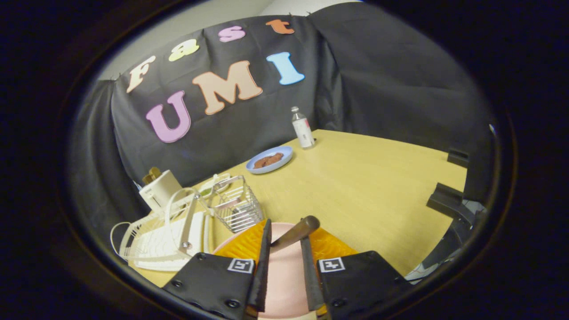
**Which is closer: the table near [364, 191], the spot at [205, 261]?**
The spot at [205, 261] is closer.

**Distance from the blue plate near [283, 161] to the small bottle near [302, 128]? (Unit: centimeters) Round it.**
Approximately 18 cm.

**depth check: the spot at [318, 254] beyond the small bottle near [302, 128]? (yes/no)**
No.

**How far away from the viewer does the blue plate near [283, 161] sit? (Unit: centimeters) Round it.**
It's 52 cm away.

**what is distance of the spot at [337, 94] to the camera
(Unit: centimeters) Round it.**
Roughly 89 cm from the viewpoint.

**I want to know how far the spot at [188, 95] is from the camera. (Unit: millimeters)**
Roughly 595 mm.

